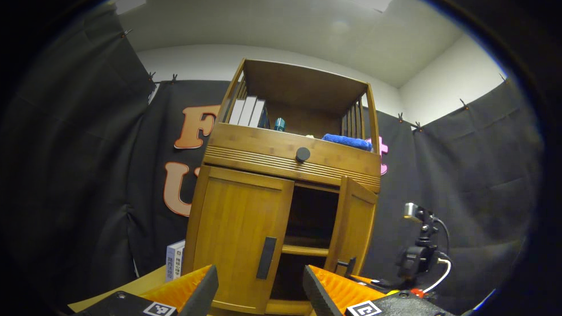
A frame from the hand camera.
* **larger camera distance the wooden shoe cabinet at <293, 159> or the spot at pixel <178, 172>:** the spot at pixel <178, 172>
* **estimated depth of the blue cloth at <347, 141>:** 594mm
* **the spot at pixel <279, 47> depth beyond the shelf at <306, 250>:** 1549mm
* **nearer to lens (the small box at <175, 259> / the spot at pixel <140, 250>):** the small box at <175, 259>
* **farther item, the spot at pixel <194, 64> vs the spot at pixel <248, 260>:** the spot at pixel <194, 64>
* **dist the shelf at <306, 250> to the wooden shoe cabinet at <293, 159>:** 305mm
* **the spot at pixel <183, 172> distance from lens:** 898mm
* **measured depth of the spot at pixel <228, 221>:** 463mm
